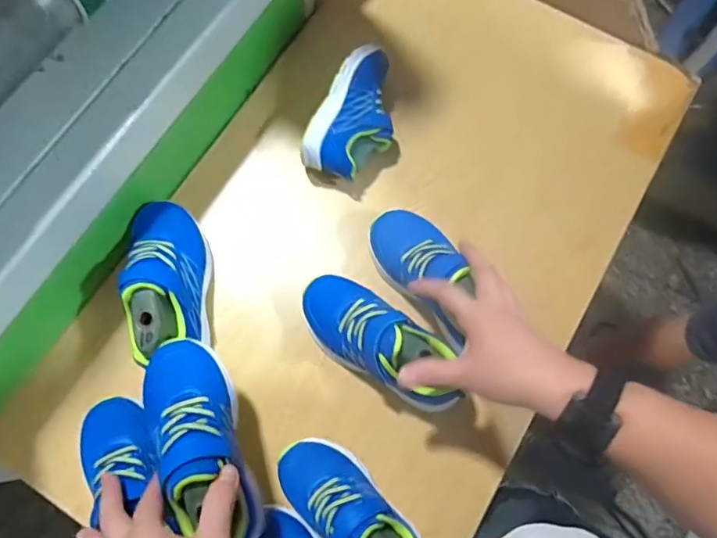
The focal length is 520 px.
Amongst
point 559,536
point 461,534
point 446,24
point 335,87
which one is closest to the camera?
point 559,536

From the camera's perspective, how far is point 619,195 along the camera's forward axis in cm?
60.3

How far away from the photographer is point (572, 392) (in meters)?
0.38

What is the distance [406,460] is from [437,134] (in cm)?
37.6

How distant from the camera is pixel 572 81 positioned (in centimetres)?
62.9

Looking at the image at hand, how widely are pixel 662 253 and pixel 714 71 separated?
51.4cm

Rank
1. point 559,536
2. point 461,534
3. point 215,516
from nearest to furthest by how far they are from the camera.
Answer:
1. point 215,516
2. point 559,536
3. point 461,534

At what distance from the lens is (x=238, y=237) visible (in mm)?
593

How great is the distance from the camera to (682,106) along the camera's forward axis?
0.63 m

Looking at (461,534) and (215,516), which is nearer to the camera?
(215,516)

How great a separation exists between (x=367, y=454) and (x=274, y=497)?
10.0 cm

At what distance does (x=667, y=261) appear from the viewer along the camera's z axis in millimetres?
1324

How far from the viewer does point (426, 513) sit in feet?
1.66

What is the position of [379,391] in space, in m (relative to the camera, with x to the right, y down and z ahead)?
(0.022, 0.128, 0.538)

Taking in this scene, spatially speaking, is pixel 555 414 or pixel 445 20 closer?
pixel 555 414

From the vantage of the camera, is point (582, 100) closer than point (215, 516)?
No

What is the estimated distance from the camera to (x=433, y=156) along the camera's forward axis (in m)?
0.62

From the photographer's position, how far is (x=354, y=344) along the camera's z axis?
0.50 meters

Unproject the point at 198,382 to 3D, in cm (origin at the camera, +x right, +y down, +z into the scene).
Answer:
(-13.8, 9.9, 44.9)

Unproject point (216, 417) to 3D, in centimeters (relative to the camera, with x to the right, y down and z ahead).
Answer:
(-11.8, 12.3, 42.9)

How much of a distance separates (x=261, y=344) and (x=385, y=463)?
178 millimetres

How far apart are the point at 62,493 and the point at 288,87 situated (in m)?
0.51

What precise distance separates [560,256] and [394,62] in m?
0.32
